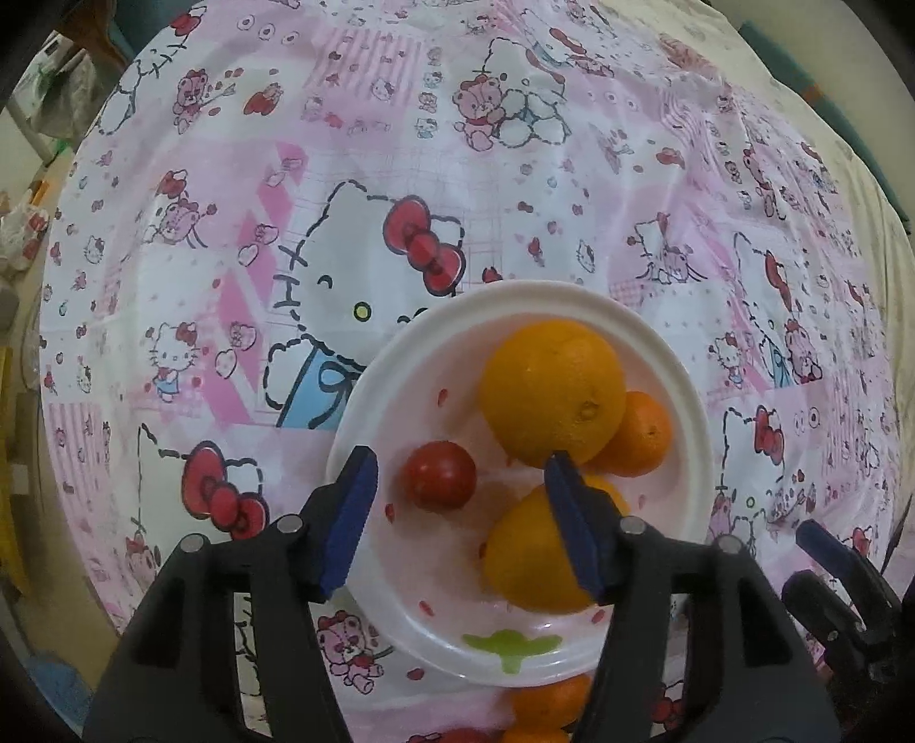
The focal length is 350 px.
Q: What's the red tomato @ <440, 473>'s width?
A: Roughly 2.9 centimetres.
